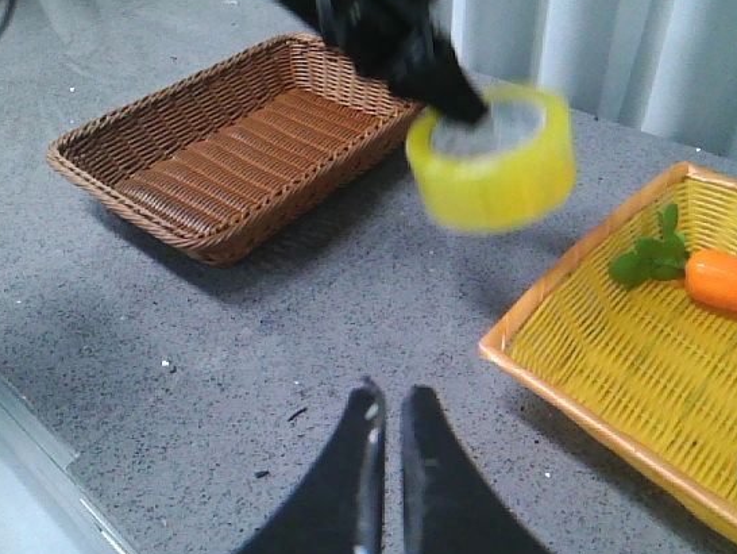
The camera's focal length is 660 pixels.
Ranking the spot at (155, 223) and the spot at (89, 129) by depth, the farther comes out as the spot at (89, 129).
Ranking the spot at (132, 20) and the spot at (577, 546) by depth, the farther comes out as the spot at (132, 20).
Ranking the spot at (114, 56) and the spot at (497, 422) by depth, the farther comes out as the spot at (114, 56).
